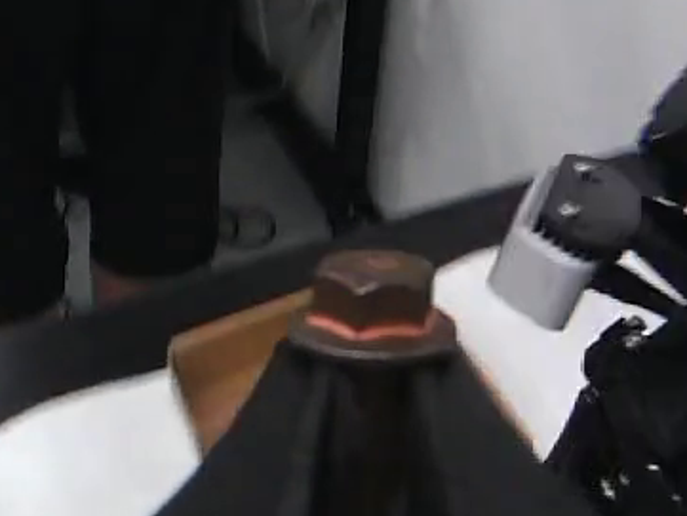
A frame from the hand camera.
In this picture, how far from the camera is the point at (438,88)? 145.1 cm
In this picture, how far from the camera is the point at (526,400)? 58.9 cm
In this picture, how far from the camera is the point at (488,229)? 70.8 cm
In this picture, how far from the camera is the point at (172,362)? 55.5 cm
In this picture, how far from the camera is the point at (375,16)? 155.4 cm
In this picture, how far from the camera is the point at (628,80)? 103.3 cm
